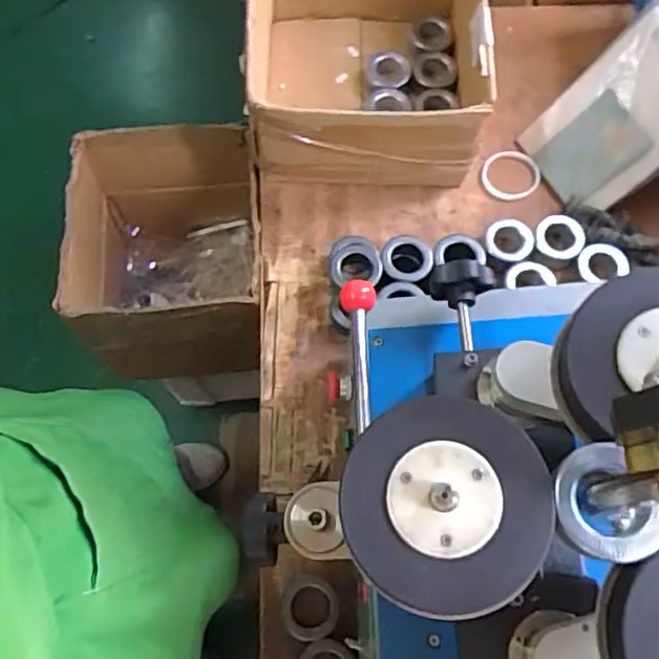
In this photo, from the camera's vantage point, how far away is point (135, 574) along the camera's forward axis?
1.904ft

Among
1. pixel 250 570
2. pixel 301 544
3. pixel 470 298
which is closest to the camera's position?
pixel 301 544

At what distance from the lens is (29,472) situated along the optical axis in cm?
49.8

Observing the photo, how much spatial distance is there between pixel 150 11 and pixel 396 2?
1131 mm

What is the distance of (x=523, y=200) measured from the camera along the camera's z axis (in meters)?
0.964

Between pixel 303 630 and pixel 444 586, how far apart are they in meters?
0.411

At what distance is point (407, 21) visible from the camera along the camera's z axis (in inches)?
40.79

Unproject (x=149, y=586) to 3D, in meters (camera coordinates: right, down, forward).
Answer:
(-0.166, 0.237, 0.590)

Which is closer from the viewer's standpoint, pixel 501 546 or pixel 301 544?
pixel 501 546

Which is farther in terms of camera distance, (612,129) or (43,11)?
(43,11)

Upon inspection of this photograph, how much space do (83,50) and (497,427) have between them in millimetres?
1866

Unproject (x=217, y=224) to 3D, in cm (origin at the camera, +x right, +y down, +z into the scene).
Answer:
(-21.7, -20.5, 124.2)

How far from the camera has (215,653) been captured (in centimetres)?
139.1

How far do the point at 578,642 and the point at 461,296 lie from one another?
31.4cm

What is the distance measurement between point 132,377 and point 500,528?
0.905m

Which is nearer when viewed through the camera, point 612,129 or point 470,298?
point 470,298

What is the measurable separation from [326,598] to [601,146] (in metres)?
0.712

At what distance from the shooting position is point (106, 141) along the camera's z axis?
3.284 feet

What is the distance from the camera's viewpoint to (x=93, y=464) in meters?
0.670

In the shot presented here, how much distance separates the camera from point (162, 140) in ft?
3.349

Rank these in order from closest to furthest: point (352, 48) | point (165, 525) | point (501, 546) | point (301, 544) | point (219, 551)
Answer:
point (501, 546), point (301, 544), point (165, 525), point (219, 551), point (352, 48)

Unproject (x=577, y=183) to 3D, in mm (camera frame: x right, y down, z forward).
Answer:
(362, -213, 931)

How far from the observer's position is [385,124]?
2.647ft
